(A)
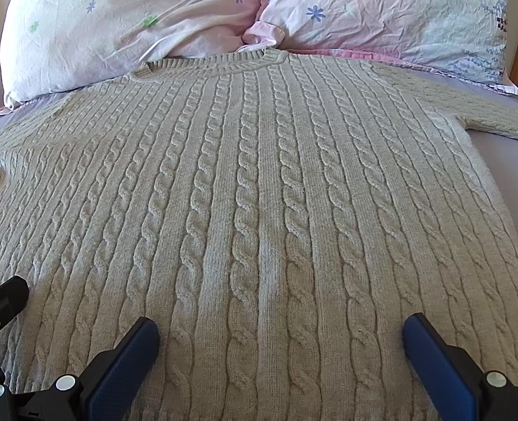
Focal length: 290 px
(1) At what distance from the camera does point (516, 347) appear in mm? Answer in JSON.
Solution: {"result_mm": 88}
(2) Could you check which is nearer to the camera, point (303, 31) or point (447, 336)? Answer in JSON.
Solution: {"result": "point (447, 336)"}
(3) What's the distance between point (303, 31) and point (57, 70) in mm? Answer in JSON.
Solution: {"result_mm": 394}
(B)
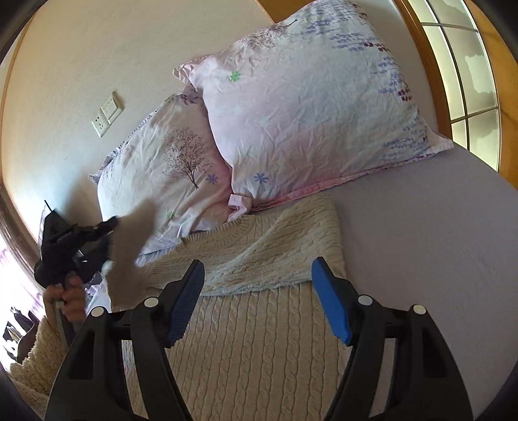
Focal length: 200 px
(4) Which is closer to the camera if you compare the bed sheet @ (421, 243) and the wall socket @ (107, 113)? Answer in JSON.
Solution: {"result": "bed sheet"}
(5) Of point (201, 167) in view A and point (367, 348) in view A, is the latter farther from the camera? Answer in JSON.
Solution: {"result": false}
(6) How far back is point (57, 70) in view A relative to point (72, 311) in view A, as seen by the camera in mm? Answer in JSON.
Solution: {"result_mm": 239}
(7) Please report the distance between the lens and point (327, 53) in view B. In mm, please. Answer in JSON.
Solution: {"result_mm": 226}
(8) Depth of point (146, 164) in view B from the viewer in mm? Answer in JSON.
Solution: {"result_mm": 416}
